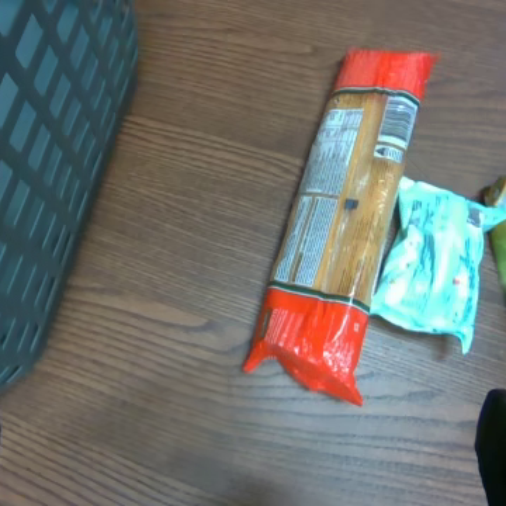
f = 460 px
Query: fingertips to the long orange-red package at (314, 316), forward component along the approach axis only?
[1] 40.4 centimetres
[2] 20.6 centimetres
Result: [2]
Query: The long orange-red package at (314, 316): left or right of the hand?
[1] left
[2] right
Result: [2]
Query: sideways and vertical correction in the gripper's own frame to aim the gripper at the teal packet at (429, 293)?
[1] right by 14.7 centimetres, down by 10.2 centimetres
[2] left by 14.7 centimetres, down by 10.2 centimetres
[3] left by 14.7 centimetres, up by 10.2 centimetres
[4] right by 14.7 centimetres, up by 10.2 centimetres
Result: [1]
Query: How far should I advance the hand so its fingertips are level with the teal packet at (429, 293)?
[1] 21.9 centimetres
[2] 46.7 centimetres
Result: [1]
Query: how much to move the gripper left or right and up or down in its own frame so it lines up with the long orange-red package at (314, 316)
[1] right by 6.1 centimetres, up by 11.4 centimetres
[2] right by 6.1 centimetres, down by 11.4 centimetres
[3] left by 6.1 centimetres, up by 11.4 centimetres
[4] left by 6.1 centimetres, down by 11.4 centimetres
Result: [2]
